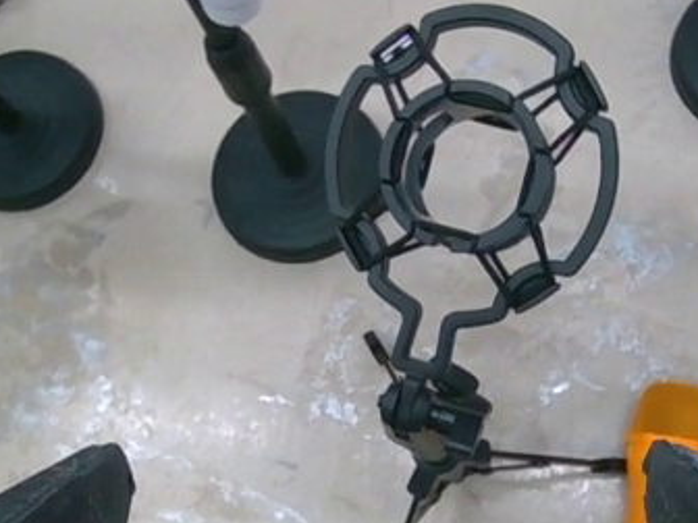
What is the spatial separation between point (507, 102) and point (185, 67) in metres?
0.381

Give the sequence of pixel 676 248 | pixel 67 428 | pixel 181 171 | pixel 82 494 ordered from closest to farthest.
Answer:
1. pixel 82 494
2. pixel 676 248
3. pixel 67 428
4. pixel 181 171

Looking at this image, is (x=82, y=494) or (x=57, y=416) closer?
(x=82, y=494)

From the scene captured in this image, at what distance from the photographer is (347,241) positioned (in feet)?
0.987

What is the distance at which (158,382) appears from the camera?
1.776ft

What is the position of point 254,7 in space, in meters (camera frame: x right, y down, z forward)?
(-0.037, -0.100, 0.371)

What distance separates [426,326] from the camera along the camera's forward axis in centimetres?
51.9

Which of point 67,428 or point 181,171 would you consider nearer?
point 67,428

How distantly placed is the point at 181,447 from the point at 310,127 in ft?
0.675

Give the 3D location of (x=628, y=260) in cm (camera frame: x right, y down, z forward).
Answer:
(15.9, 0.0, 50.8)

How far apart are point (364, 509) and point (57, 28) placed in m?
0.394

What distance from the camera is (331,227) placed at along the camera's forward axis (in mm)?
536

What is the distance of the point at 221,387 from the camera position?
53.2cm

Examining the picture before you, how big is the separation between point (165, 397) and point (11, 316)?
0.120 meters

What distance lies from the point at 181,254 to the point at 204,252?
1.5 centimetres

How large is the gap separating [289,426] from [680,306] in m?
0.230

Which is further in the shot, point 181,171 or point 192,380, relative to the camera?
point 181,171

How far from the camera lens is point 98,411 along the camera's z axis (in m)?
0.543

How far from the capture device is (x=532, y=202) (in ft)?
0.887

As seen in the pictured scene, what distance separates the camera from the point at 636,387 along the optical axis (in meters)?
0.483

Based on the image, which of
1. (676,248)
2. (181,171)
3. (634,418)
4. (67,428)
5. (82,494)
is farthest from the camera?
(181,171)

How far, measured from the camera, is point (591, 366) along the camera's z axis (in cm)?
49.2

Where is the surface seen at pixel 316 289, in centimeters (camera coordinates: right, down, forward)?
(-1.9, 1.8, 54.1)
